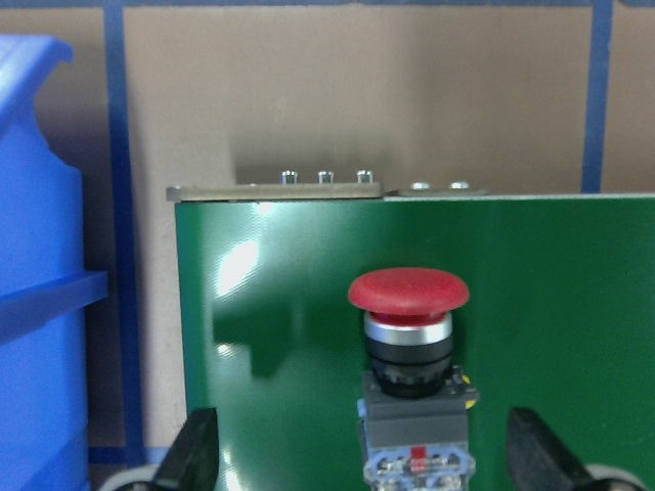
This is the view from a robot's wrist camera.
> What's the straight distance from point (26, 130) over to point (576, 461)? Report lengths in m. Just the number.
0.218
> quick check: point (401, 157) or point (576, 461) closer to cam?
point (576, 461)
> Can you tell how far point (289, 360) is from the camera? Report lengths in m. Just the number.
0.185
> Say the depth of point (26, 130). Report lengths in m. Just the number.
0.188
